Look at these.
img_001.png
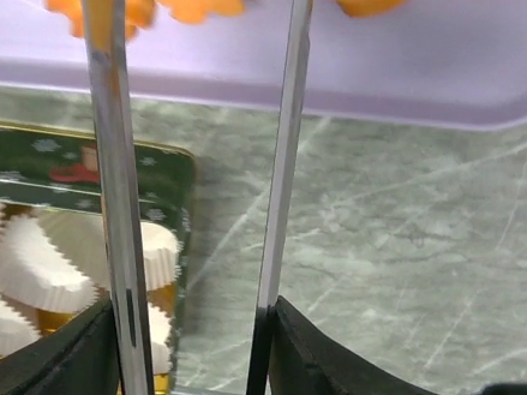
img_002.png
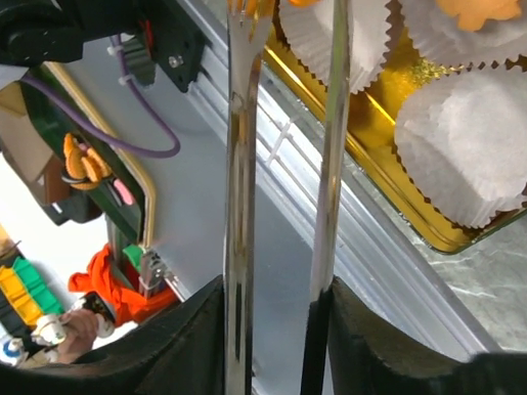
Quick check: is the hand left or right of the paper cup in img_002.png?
left

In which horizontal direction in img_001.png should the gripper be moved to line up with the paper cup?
left

